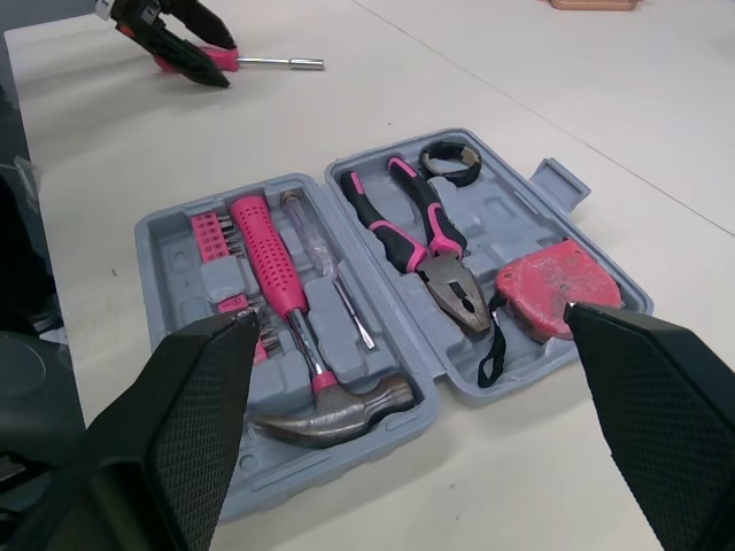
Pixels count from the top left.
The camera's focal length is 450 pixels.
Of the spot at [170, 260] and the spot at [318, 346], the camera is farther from the spot at [170, 260].
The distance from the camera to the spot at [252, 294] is 0.26 meters.
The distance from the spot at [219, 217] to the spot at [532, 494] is 0.24 meters.
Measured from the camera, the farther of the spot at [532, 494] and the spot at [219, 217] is the spot at [219, 217].
